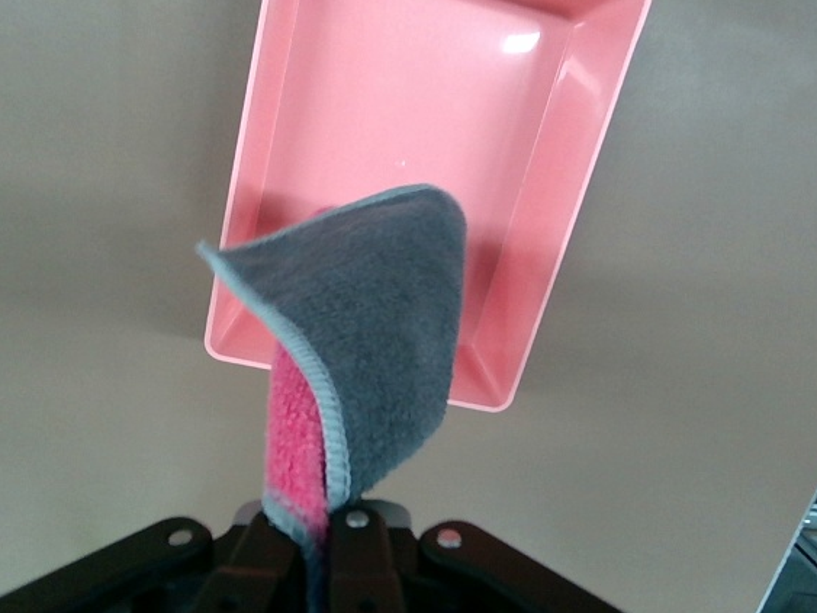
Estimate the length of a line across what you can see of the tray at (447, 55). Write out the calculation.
Actual size: about 24.1 cm
Edges: (247, 89), (581, 201)
Size in pixels = sqrt((581 - 247)^2 + (201 - 89)^2) = 352 px
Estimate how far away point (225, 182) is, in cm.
47.2
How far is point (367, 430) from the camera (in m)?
0.13
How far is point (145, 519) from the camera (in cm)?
56.6
